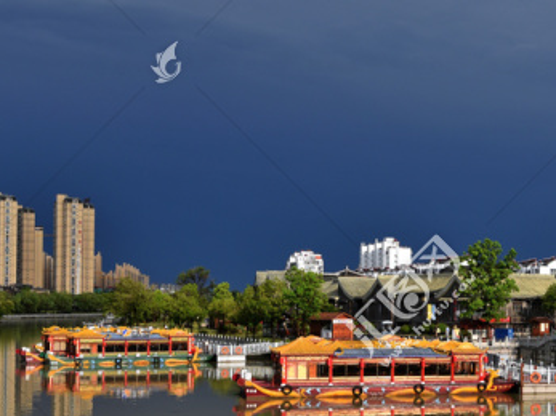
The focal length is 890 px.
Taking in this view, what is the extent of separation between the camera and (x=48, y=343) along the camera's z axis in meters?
61.8

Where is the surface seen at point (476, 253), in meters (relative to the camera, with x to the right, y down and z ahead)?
(14.88, 3.40, 65.65)

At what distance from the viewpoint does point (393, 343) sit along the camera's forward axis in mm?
43888

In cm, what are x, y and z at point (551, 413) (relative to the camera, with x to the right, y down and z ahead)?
(1178, 886, 3673)

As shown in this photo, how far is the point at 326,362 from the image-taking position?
40.5m

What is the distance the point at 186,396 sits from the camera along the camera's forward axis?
1745 inches

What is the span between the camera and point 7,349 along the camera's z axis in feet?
273

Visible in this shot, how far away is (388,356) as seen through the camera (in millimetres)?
41190

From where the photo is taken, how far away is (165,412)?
38.3 metres

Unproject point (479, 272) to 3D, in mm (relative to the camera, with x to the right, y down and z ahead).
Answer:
(15279, 4889, 66199)

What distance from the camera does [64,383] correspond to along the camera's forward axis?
50393 millimetres

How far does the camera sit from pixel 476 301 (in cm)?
6582
